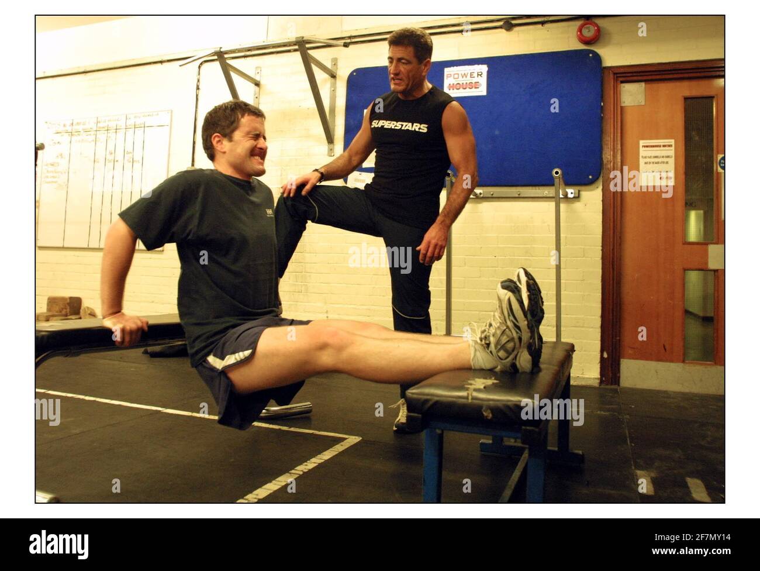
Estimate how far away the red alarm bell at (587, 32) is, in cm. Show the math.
Endpoints: (588, 20), (588, 45)
Real size ~ 16.9 cm
Size in the image = 45 - 20 = 25 px
Focal length ~ 540 px
Depth = focal length * real size / size in the image = 540 * 16.9 / 25 = 365.0 cm
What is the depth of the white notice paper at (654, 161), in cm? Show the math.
Endpoints: (656, 139), (656, 188)
Real size ~ 32.3 cm
Size in the image = 188 - 139 = 49 px
Depth = focal length * real size / size in the image = 540 * 32.3 / 49 = 356.0 cm
